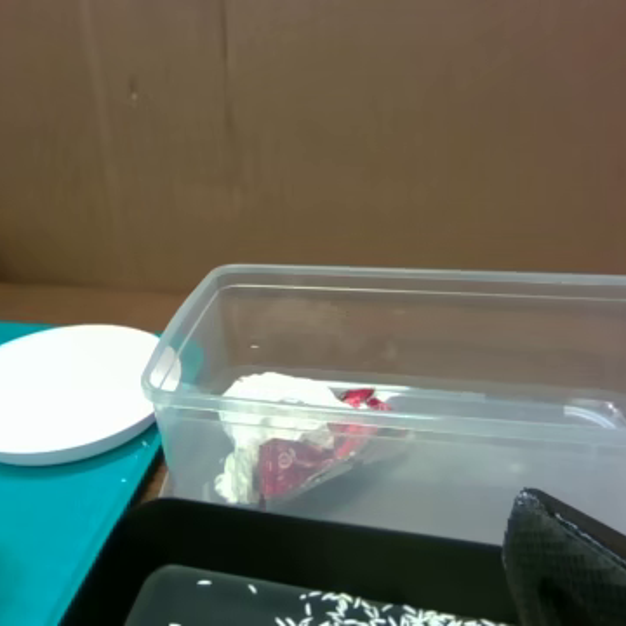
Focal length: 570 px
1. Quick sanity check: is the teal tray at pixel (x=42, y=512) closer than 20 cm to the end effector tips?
No
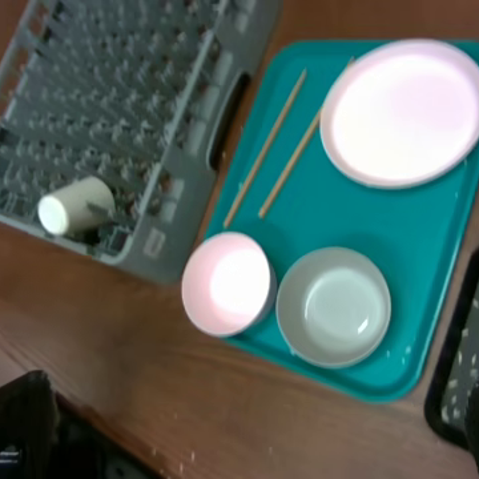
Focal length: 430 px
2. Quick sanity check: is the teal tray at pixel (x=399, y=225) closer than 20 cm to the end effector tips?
No
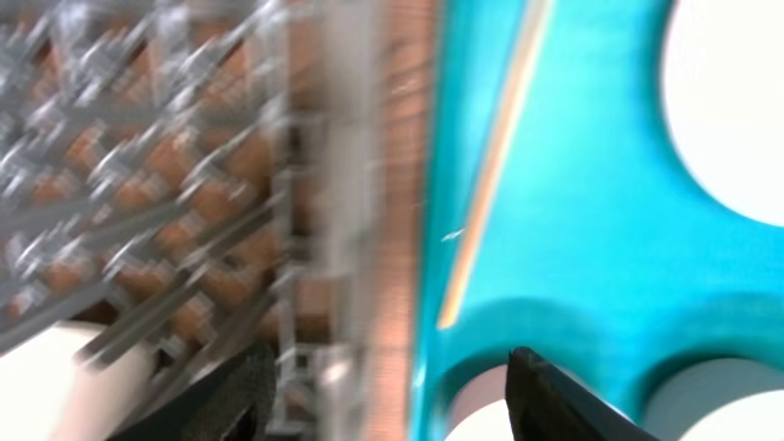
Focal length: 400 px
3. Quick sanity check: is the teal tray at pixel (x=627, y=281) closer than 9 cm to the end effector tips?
No
